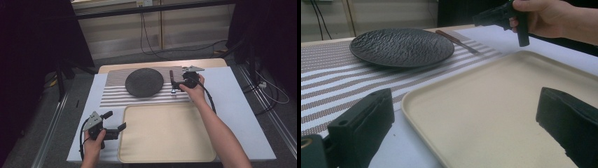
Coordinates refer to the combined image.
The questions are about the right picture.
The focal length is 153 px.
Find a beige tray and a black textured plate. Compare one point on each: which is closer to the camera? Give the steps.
Beige tray: pixel (497, 105), depth ≈ 22.7 cm
Black textured plate: pixel (400, 47), depth ≈ 34.3 cm
Comparison: 22.7 < 34.3
Closer to the camera: beige tray
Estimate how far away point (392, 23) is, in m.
1.49
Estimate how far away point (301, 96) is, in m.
0.20
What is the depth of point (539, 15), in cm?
32.5
